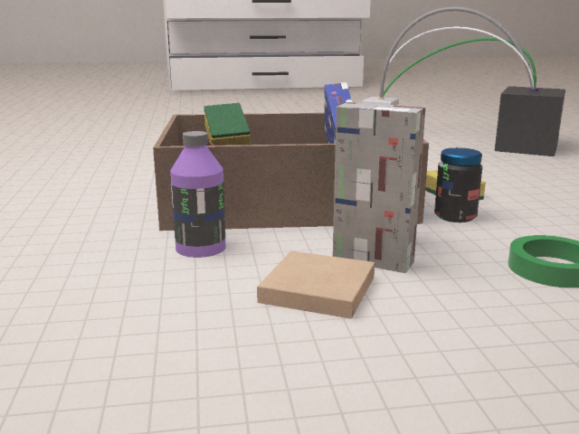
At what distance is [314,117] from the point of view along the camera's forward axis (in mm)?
1078

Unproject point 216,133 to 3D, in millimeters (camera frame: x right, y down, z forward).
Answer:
(-112, -128, 933)

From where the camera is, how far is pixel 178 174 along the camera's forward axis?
29.15 inches

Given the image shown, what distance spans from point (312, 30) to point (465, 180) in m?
1.529

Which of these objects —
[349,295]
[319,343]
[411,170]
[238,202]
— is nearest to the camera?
[319,343]

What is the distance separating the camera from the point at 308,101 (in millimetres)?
1993

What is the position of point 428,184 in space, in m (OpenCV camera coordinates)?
(0.236, -0.055, 1.033)

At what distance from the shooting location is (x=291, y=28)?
223.1 cm

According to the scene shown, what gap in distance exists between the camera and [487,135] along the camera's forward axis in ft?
4.875

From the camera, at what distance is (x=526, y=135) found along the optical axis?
128.5 centimetres

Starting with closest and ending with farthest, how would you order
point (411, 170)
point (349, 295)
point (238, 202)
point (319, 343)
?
1. point (319, 343)
2. point (349, 295)
3. point (411, 170)
4. point (238, 202)

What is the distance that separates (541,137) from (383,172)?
723 mm

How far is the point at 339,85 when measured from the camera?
978 mm

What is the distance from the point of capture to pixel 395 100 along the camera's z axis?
145.0cm

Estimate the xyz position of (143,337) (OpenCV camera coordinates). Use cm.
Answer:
(-14.1, 11.6, 58.5)

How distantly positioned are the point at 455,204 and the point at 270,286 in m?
0.361

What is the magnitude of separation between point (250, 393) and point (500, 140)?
3.264 feet

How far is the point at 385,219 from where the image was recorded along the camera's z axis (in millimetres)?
714

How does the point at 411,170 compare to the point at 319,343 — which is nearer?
the point at 319,343

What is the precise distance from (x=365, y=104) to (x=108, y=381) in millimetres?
413

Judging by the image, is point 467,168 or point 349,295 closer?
point 349,295

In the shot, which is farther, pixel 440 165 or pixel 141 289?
pixel 440 165

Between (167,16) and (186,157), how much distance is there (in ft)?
4.788
